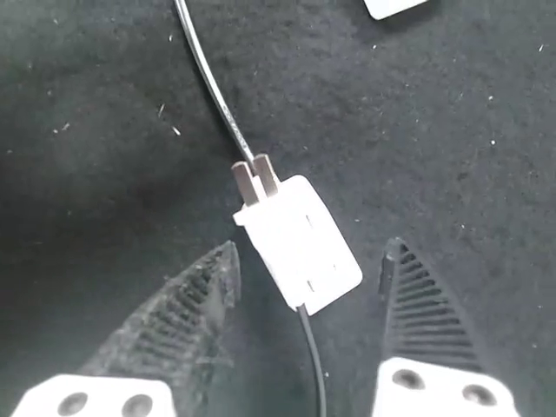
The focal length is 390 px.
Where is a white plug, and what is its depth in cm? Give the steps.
Position in the image: (301, 244)
Edge pixels: (256, 175), (334, 299)
Span in the image = √((334 - 256)² + (299 - 175)²) = 146 px
Actual span ≈ 5.7 cm
Distance = focal length · actual span / span in the image = 390 · 5.7 / 146 = 15.2 cm
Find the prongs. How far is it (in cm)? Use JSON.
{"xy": [267, 175], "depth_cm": 14.5}
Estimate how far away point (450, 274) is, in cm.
18.3
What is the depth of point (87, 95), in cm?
15.1
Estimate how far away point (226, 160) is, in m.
0.162
